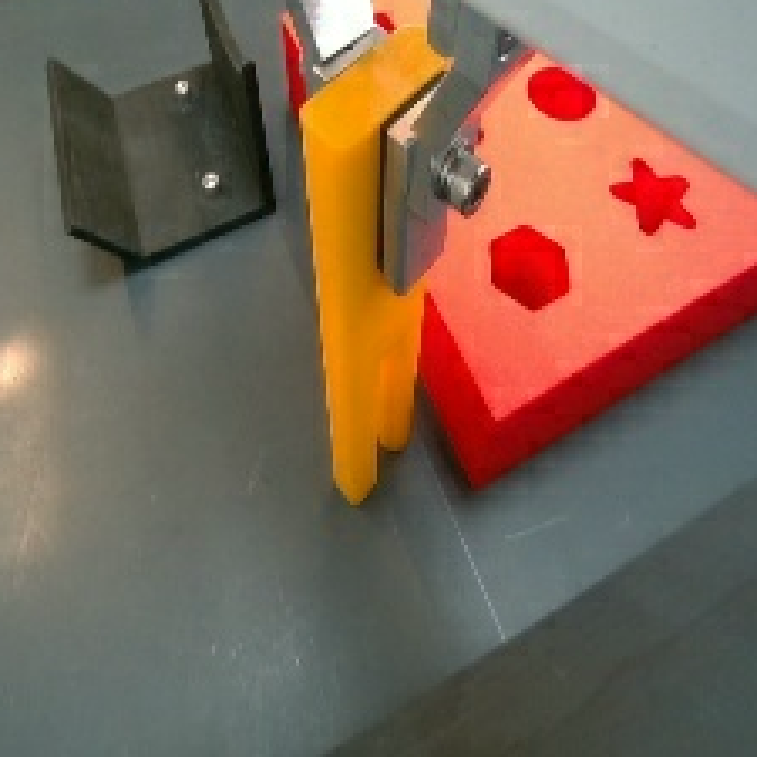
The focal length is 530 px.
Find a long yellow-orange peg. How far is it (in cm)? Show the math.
Pixel: (371, 338)
Edge pixels: (339, 485), (375, 52)
Size in pixels = √((375 - 339)² + (485 - 52)²) = 434 px
Physical size ≈ 13.7 cm
Distance from the camera = focal length × physical size / size in pixels = 530 × 13.7 / 434 = 16.7 cm
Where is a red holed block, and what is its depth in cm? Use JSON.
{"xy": [600, 254], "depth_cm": 22.4}
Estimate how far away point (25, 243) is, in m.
0.303
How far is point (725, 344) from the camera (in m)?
0.262
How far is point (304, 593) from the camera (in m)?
0.214
